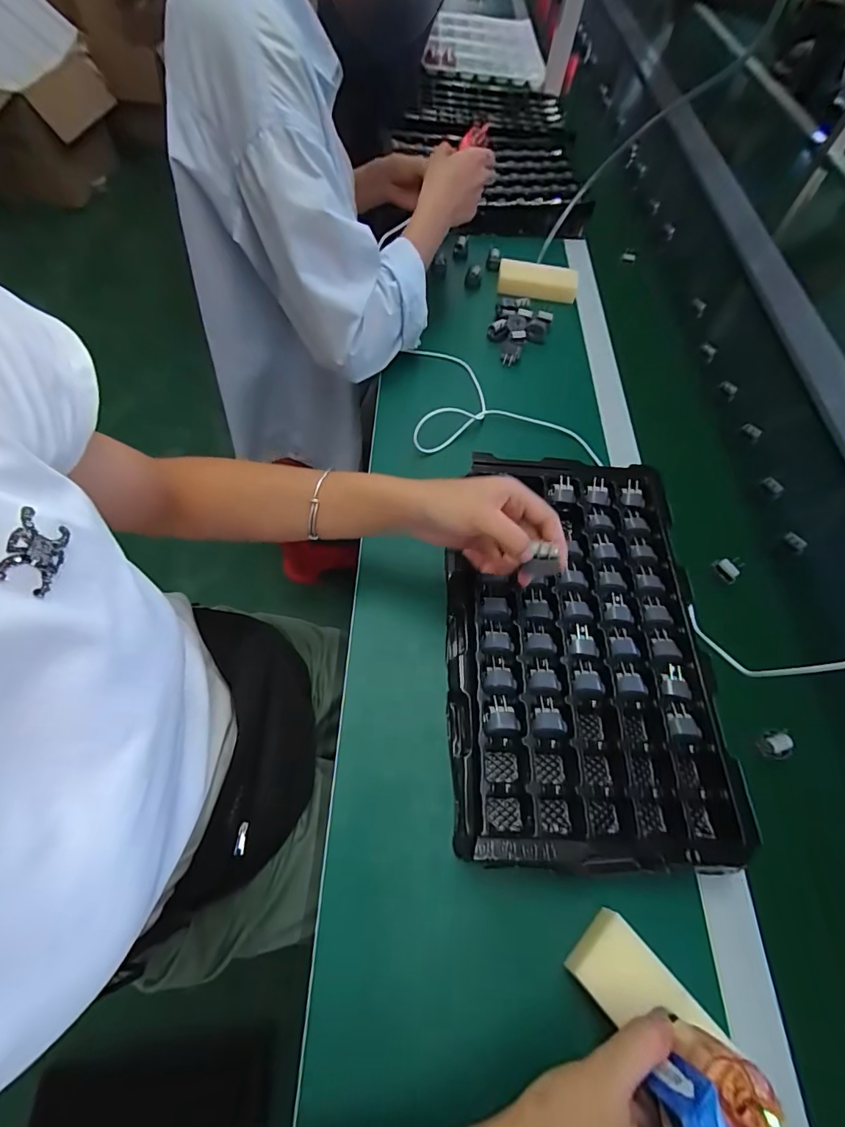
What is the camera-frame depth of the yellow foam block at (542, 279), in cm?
70.6
